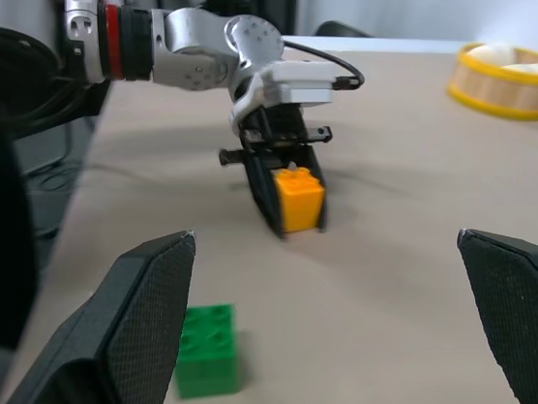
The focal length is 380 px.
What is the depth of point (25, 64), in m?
0.257
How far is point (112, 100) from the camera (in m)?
0.461
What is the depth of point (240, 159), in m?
0.324
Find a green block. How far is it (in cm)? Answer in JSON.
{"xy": [206, 365], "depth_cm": 17.7}
